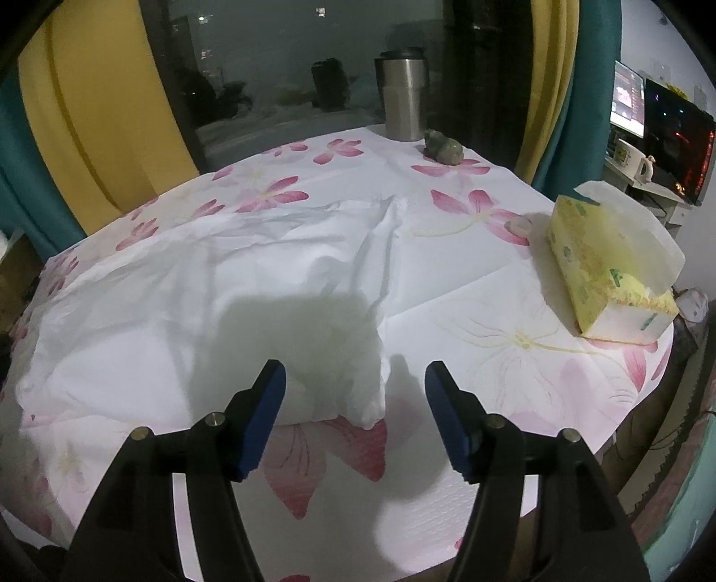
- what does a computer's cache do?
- It keeps recently or often used data somewhere fast so it can be fetched again quickly.
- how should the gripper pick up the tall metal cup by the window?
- Grip it around the middle of its body and keep it upright in case there's liquid inside.
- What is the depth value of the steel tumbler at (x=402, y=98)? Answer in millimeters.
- 346 mm
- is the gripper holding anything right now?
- No, it's empty.
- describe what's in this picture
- A two-fingered gripper is over a table with a pink-flowered cover, holding a crumpled white sheet, a metal cup, a small grayish-green object and a yellow pack of tissues, with curtains and a dark window behind.
